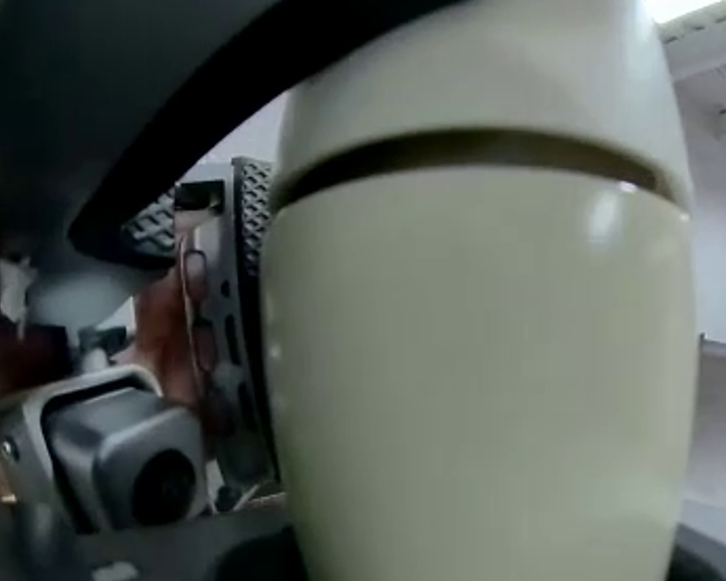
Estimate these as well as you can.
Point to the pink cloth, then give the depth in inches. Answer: Can't see any pink cloth.
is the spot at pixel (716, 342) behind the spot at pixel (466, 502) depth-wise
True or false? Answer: True.
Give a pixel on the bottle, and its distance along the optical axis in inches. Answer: (478, 371), 2.0 in
